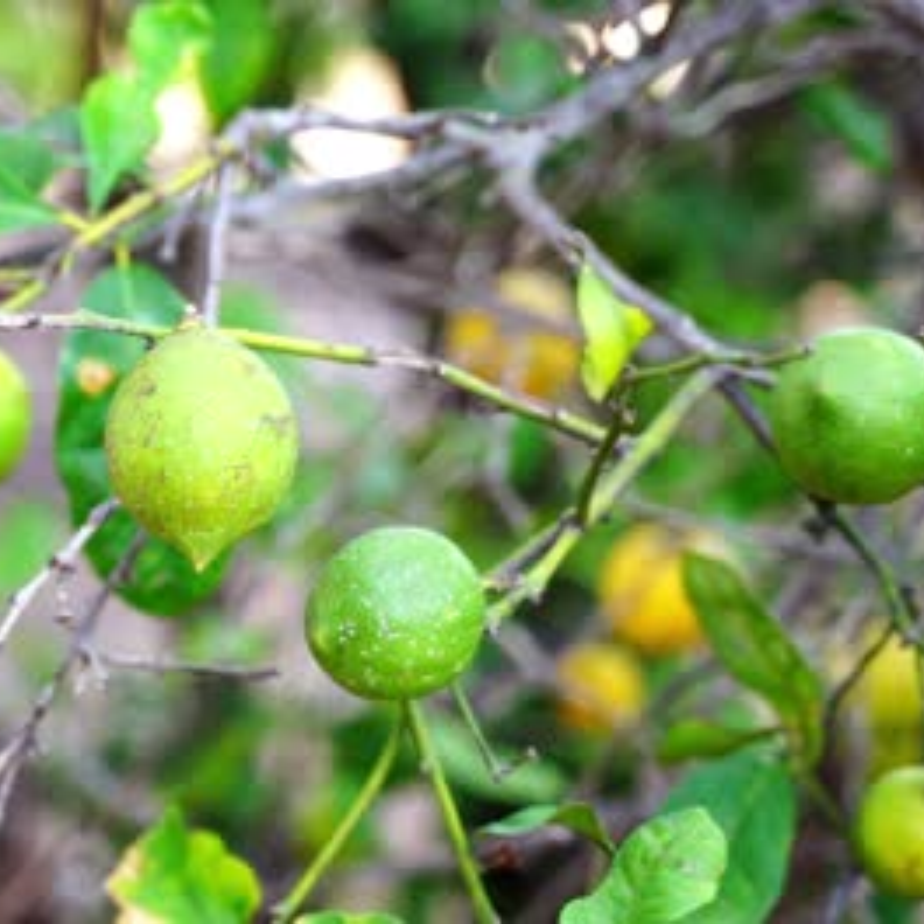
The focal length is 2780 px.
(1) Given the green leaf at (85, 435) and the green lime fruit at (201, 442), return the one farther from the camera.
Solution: the green leaf
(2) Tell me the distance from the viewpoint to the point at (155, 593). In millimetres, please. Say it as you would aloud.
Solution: eight hundred twenty-two millimetres
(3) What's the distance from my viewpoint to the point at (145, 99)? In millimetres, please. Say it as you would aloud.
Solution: eight hundred seventy-three millimetres
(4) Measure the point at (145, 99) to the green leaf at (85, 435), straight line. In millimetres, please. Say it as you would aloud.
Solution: one hundred fourteen millimetres
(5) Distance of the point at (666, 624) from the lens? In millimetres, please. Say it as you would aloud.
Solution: one thousand two hundred eleven millimetres
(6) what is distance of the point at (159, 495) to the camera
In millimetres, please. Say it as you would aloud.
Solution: seven hundred three millimetres
